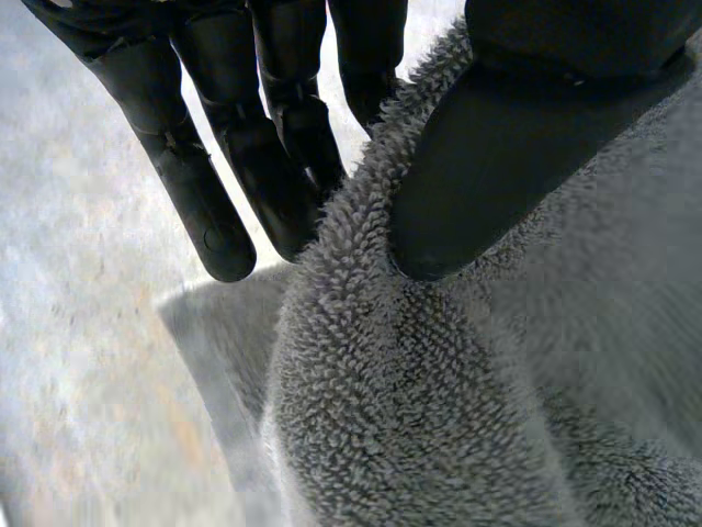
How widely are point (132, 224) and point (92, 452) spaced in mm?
272

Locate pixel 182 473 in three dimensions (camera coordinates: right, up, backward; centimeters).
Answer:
(-19.3, -23.5, -48.7)

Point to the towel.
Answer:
(439, 417)

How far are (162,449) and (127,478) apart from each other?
51 mm

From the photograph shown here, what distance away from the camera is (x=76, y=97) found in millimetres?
566

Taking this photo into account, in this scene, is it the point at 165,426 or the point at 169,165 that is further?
the point at 165,426

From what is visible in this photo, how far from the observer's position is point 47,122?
1.829ft

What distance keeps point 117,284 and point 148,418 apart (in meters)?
0.16

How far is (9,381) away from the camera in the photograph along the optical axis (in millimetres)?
506

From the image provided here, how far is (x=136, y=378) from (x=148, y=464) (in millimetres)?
99

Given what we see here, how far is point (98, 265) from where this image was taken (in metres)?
0.53

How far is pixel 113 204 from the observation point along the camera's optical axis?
0.54 metres

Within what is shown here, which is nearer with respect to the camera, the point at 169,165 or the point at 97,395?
the point at 169,165

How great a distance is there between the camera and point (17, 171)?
54.7cm

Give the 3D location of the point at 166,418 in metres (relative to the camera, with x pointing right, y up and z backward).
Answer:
(-0.215, -0.176, -0.496)

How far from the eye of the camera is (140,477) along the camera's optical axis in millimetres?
488

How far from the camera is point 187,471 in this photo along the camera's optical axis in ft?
1.60
